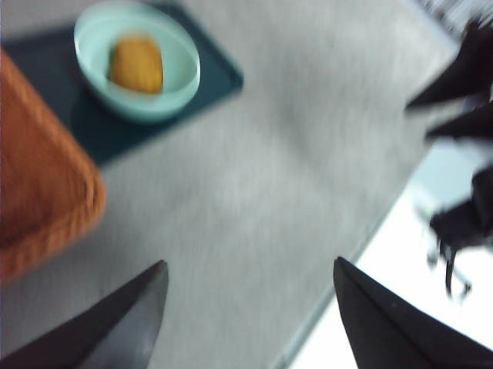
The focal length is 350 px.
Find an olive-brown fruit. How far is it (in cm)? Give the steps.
Position in the image: (137, 65)
Opposite edges: (110, 63), (162, 63)
Apparent span = 162 - 110 = 52 px
Actual span ≈ 5.1 cm
Distance from the camera = focal length × actual span / apparent span = 350 × 5.1 / 52 = 34.3 cm
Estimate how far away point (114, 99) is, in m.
0.34
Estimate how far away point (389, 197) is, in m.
0.51
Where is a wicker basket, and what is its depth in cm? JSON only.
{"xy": [39, 169], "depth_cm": 29.2}
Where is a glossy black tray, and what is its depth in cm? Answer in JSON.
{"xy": [219, 76], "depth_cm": 46.4}
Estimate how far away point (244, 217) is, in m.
0.39
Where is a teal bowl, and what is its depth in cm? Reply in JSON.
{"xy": [182, 82], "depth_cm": 39.4}
